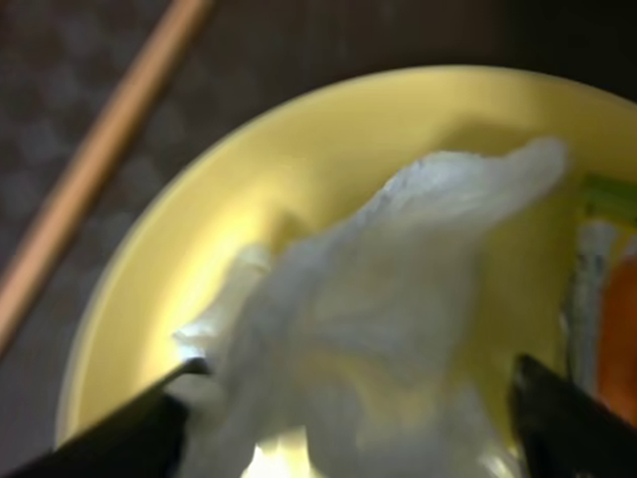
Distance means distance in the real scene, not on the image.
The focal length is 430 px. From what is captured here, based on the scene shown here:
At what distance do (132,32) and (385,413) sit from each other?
133 mm

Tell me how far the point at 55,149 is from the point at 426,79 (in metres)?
0.113

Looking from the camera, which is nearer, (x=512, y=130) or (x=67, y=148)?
(x=512, y=130)

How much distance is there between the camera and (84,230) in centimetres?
13.6

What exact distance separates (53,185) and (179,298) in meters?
0.055

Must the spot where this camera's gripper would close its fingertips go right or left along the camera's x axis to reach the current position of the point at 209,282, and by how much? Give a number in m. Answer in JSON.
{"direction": "left", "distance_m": 0.038}

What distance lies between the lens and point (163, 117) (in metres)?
0.132

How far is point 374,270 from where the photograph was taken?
113 millimetres

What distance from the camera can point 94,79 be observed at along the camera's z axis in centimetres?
13.6

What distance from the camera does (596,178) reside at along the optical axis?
10.0 centimetres

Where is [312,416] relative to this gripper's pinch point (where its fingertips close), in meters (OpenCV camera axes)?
(-0.009, 0.012, 0.018)

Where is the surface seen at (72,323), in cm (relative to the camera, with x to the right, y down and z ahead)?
(-7.4, 2.6, 13.6)

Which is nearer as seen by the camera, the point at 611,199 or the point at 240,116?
the point at 611,199

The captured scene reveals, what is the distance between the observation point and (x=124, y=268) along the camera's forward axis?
0.114 m

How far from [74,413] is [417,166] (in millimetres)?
108

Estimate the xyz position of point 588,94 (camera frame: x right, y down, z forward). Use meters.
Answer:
(0.062, -0.033, 0.093)

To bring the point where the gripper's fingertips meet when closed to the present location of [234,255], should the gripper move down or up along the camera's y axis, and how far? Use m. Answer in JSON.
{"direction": "up", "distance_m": 0.030}

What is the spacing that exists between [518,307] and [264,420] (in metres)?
0.072

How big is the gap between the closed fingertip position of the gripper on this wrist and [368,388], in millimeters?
18

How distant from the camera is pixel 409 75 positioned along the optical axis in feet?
0.327

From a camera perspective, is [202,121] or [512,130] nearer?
[512,130]

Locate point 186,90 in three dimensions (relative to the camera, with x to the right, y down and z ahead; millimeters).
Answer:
(-39, -44, 131)

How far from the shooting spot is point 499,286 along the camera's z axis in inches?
4.40

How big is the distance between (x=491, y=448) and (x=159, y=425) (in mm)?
81

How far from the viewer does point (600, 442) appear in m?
0.057
